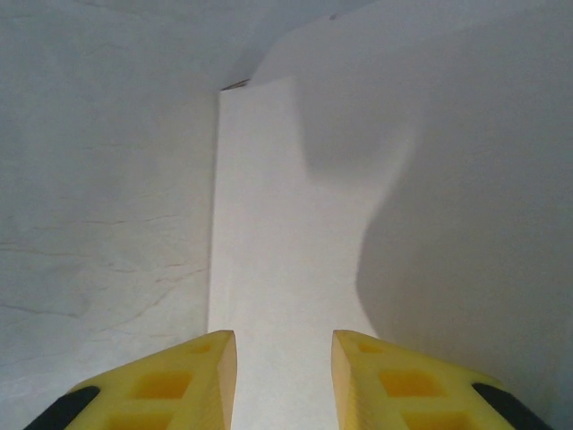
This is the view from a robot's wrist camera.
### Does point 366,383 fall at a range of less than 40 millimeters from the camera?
No.

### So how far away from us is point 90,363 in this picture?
160 millimeters.

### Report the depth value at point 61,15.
134 millimeters.

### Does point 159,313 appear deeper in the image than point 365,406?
Yes.

